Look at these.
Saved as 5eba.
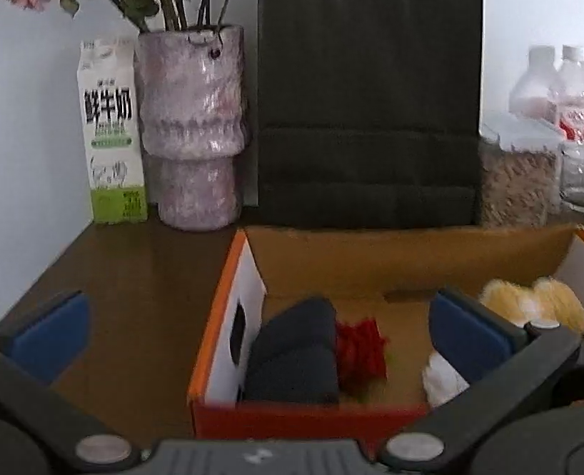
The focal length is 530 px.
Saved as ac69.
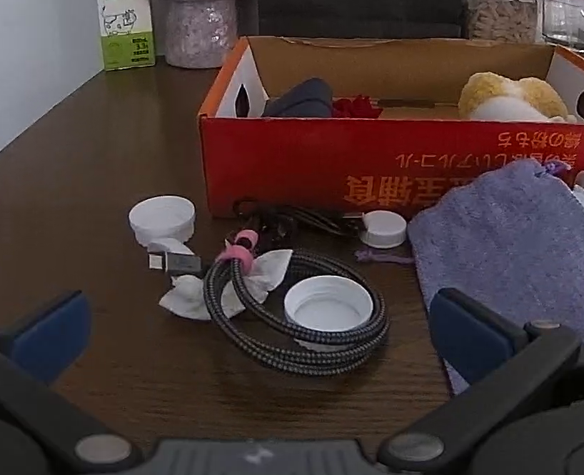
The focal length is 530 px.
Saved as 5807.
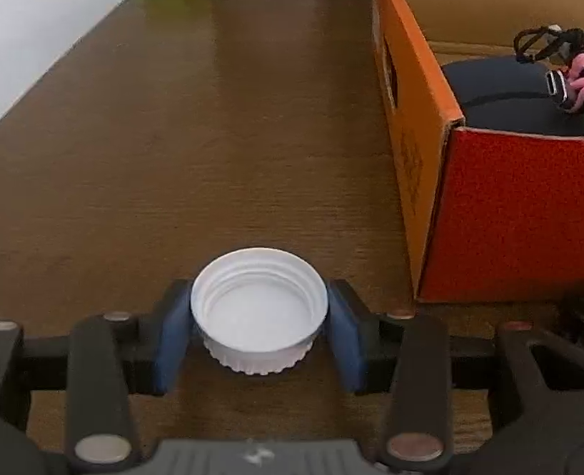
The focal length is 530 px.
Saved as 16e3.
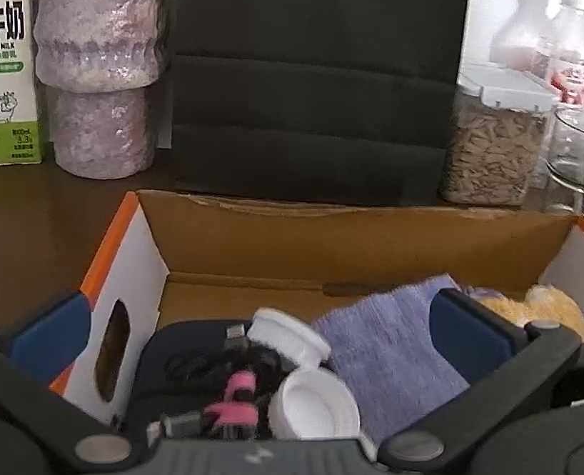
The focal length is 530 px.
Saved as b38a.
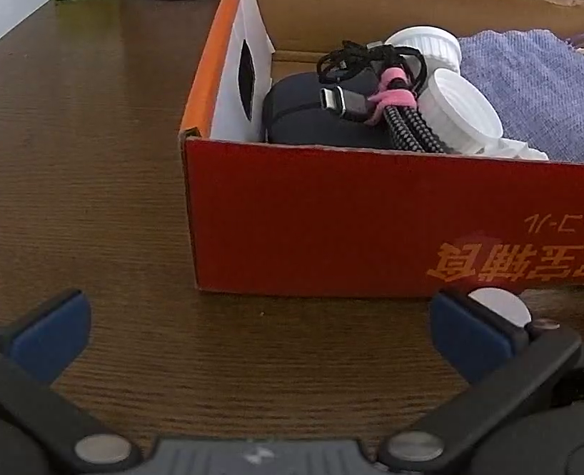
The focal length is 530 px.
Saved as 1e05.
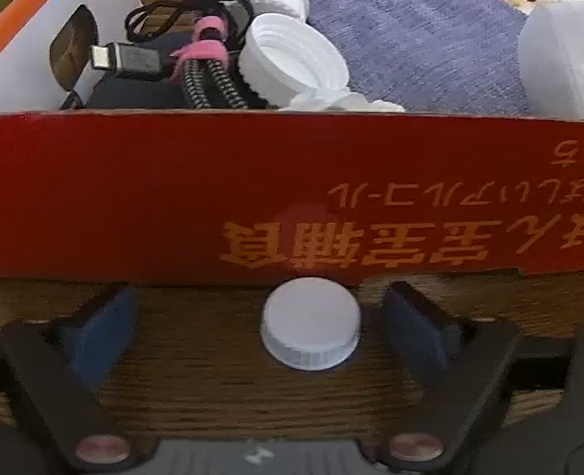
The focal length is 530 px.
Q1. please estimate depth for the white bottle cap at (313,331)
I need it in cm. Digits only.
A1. 15.5

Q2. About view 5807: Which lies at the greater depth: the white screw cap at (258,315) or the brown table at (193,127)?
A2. brown table

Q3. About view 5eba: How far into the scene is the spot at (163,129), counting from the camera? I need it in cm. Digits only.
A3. 59.3

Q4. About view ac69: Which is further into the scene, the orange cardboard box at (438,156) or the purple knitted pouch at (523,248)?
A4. orange cardboard box

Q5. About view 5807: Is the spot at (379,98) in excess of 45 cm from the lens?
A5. No

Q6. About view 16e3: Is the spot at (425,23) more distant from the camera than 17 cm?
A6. Yes

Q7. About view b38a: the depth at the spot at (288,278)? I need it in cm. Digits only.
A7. 19.8

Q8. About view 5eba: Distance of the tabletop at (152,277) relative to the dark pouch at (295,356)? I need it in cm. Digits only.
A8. 24.4

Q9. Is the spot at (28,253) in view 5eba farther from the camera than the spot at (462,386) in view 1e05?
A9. Yes

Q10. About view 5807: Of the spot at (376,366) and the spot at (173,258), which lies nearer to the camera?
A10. spot at (376,366)

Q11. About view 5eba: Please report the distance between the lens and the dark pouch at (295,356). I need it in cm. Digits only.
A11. 36.0

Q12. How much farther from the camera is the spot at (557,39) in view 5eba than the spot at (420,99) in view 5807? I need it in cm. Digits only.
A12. 45.6

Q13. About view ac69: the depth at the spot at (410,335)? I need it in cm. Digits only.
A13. 25.7

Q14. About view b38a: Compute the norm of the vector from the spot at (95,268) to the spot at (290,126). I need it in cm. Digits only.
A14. 10.6

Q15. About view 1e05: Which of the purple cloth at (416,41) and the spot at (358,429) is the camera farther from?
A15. purple cloth at (416,41)

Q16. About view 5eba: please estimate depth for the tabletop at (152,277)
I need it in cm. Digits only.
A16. 54.9

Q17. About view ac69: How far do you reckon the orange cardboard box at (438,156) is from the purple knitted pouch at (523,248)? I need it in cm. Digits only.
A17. 8.6

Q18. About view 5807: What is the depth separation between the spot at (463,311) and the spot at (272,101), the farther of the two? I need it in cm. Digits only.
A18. 11.5

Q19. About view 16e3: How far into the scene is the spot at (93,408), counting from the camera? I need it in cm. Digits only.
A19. 22.6

